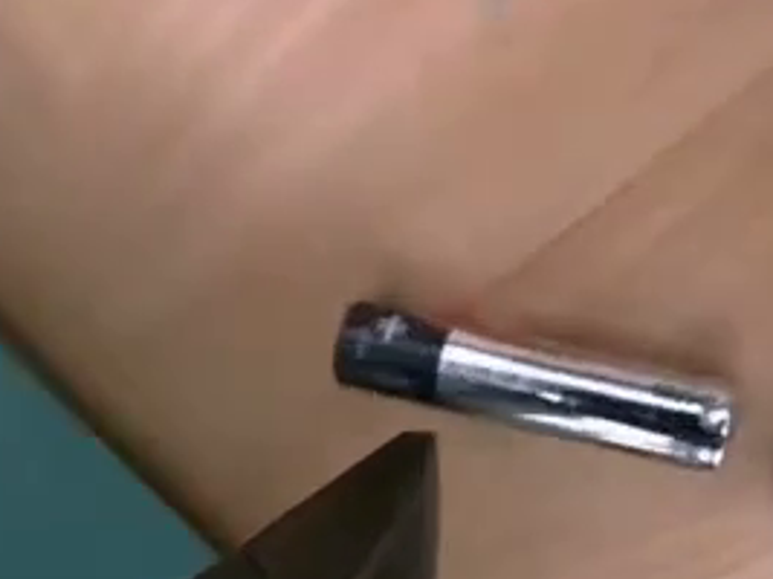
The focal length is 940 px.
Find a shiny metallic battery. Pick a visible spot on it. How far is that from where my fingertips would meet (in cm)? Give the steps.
Where the fingertips would meet: pixel (607, 483), depth ≈ 11.0 cm
Shiny metallic battery: pixel (537, 386), depth ≈ 10.1 cm
Ahead = object depth - fingertip depth = 10.1 - 11.0 = -0.9 cm
Right of the fingertips ≈ -0.8 cm
Down from the fingertips ≈ -1.2 cm
Distance = √(ahead² + right² + down²) = √((-0.9)² + (-0.8)² + (-1.2)²) = 1.7 cm
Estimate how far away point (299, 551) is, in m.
0.075
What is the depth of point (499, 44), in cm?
8.9
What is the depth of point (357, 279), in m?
0.108
